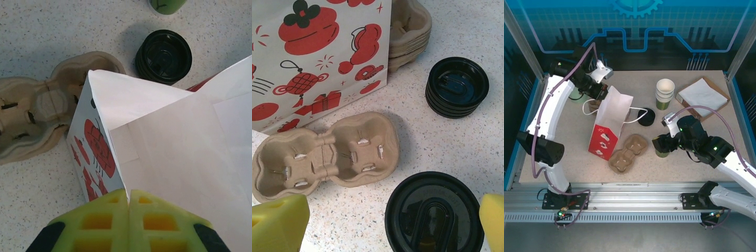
The range from the camera to the takeout coffee @ (434, 215) is seventeen centimetres.
Out of point (403, 196) and point (495, 159), the one further from the camera is point (495, 159).
Along the optical axis, point (503, 53) is offset behind point (400, 180) by seven centimetres.
